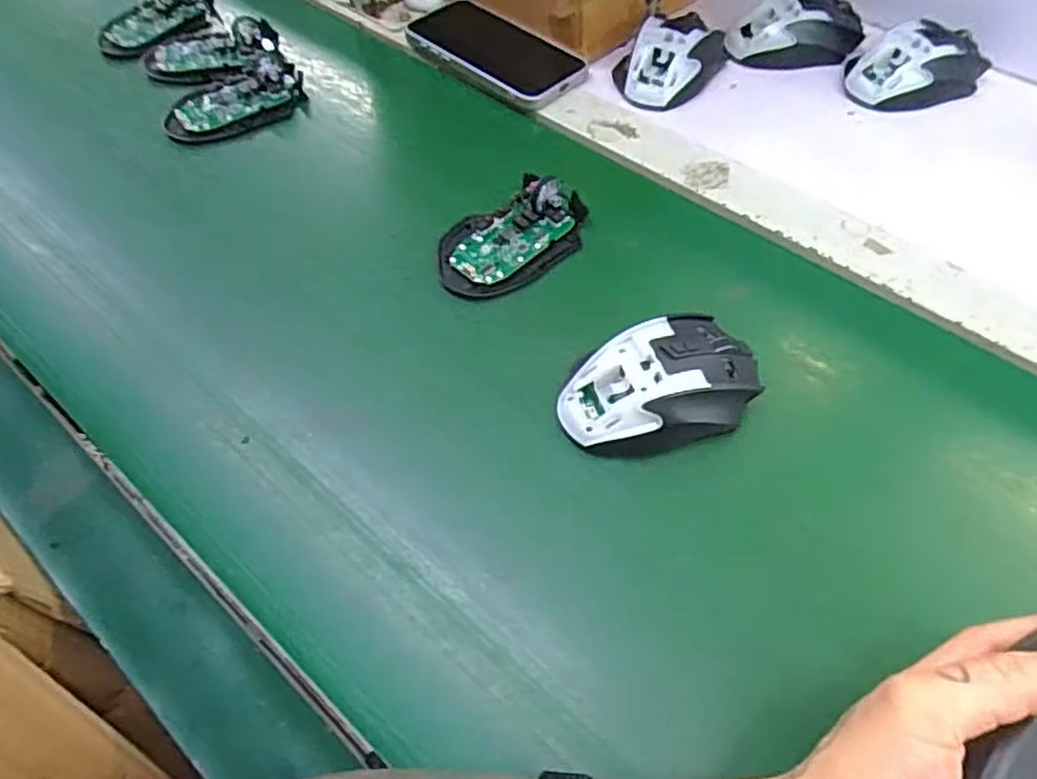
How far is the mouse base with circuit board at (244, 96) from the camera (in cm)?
56.9
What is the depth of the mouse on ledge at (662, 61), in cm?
57.4
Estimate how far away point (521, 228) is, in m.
0.46
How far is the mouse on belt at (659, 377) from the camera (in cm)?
39.5
